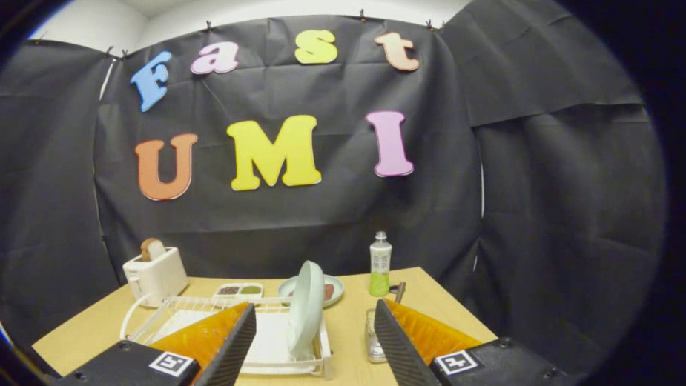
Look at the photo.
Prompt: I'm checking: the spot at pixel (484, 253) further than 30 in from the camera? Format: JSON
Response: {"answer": true}

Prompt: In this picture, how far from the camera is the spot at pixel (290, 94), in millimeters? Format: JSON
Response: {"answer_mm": 873}

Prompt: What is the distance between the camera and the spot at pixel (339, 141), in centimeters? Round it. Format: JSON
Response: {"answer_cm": 90}

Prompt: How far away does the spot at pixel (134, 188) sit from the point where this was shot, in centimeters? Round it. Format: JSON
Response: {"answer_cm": 74}

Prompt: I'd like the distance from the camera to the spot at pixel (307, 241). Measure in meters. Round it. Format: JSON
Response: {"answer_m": 0.88}

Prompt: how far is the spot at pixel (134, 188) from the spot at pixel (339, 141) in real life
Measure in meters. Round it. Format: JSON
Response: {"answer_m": 0.91}

